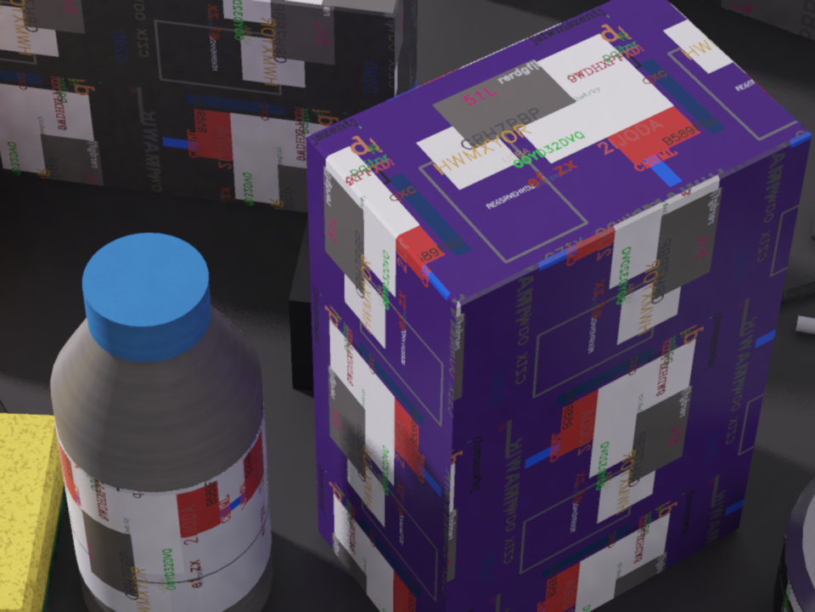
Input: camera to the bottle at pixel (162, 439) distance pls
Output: approx. 586 millimeters
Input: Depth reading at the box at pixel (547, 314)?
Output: approx. 551 millimeters
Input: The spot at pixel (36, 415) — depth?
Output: approx. 676 millimeters
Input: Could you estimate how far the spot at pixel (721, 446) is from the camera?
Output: approx. 641 millimeters
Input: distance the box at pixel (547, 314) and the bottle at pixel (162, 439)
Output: approx. 102 millimeters
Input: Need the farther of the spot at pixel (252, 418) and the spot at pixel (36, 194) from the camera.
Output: the spot at pixel (36, 194)
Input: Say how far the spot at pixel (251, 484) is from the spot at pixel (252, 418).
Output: approx. 24 millimeters
